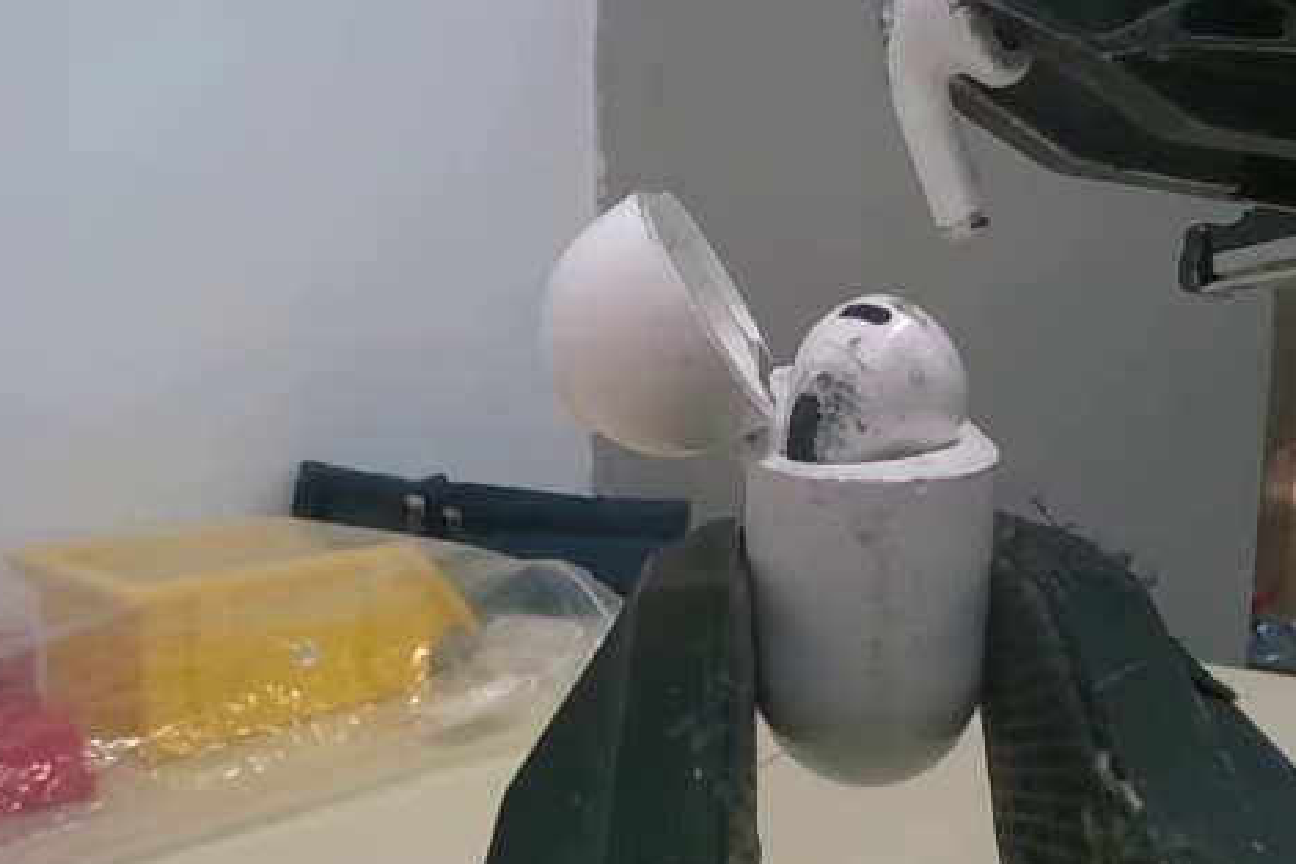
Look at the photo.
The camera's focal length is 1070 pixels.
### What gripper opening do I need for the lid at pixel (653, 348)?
1.6 cm

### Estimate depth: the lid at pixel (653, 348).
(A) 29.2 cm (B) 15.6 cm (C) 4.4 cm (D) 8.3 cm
D

